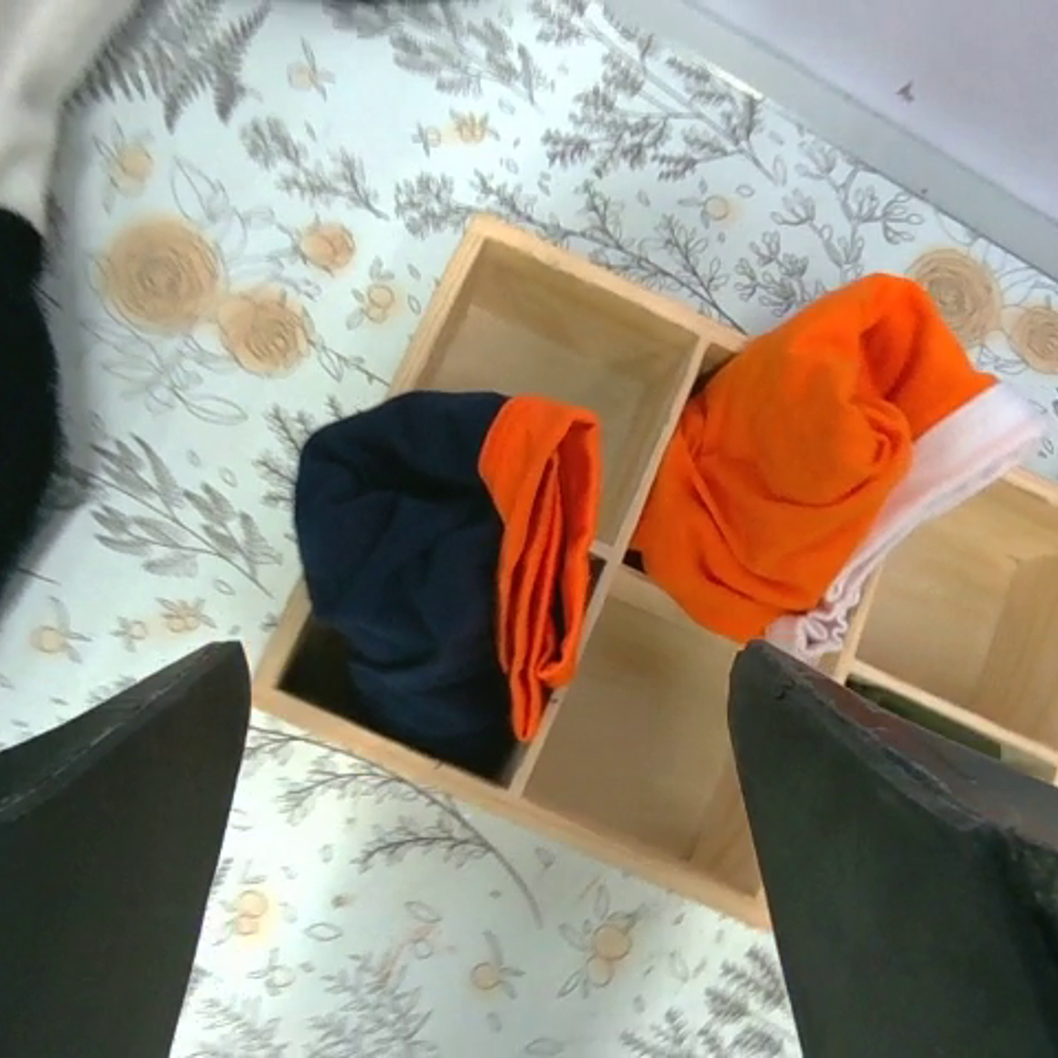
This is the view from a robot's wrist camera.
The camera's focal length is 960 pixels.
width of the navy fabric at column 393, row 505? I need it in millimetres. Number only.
47

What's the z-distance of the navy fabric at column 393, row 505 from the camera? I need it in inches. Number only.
9.4

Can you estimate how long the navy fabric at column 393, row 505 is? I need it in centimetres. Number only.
9.7

